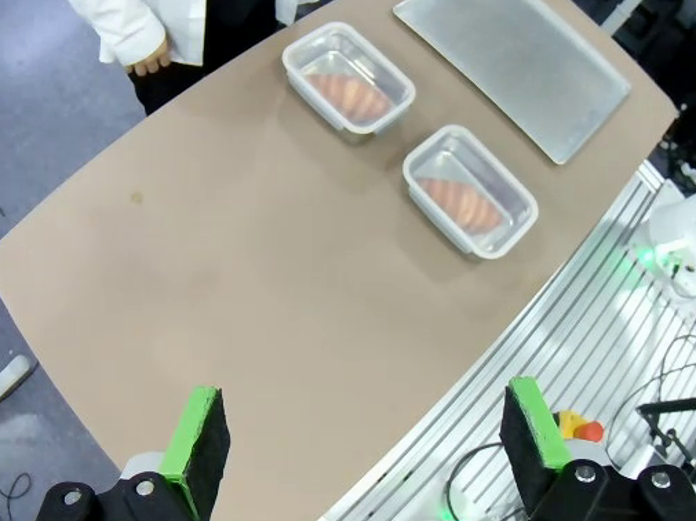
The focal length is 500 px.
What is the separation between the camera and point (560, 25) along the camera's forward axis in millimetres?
880

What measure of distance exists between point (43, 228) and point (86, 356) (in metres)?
0.203

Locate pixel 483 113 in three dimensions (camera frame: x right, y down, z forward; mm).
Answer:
(225, -246, 793)

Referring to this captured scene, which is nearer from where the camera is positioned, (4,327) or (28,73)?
(4,327)

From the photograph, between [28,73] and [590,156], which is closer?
[590,156]

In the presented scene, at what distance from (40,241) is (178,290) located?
0.232 meters

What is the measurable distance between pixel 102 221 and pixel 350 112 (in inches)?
16.02

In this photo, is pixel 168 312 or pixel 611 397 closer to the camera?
pixel 168 312

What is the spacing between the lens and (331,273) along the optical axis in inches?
26.94

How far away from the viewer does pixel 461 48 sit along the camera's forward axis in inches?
32.47

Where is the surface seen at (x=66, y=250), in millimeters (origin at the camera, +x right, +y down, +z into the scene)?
(-403, -14, 640)

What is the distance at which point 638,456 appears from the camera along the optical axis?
75.2 centimetres

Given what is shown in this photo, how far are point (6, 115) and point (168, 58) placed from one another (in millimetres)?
1392

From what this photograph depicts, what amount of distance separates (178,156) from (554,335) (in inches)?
27.85

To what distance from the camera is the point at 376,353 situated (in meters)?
0.663

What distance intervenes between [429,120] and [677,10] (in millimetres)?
1922

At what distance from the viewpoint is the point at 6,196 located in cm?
151.9

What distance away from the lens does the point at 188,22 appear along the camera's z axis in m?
0.668

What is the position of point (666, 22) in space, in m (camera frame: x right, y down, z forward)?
(1.451, -1.093, 1.779)

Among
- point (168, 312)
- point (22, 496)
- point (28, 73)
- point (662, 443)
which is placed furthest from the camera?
point (28, 73)

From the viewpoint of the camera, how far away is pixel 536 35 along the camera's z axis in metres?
0.865

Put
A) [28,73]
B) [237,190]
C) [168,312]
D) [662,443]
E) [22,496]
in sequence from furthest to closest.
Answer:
[28,73], [22,496], [662,443], [237,190], [168,312]

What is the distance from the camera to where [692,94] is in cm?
174.5
